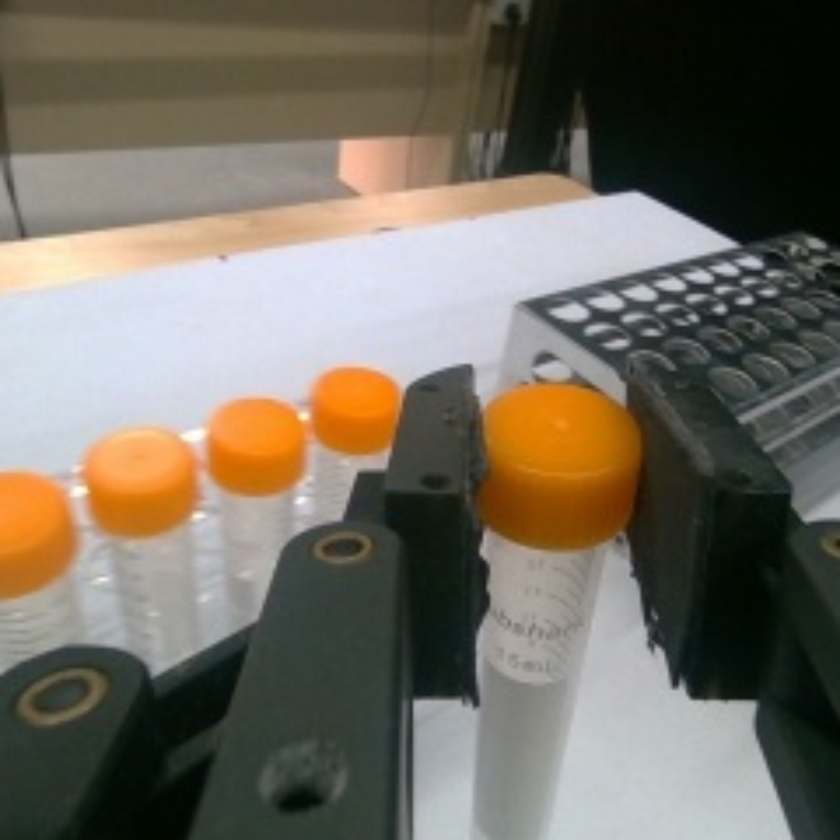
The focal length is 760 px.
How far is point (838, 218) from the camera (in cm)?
116.7
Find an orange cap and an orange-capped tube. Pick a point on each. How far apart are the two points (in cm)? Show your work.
Orange cap: at (5, 526), depth ≈ 12.7 cm
Orange-capped tube: at (141, 467), depth ≈ 14.3 cm
Offset across the image ≈ 1.9 cm
Depth offset = 14.3 - 12.7 = 1.6 cm
Straight-line distance = √(offset across the image² + depth offset²) = √(1.9² + 1.6²) = 2.5 cm
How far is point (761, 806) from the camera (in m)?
0.239
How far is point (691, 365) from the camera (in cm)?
30.5
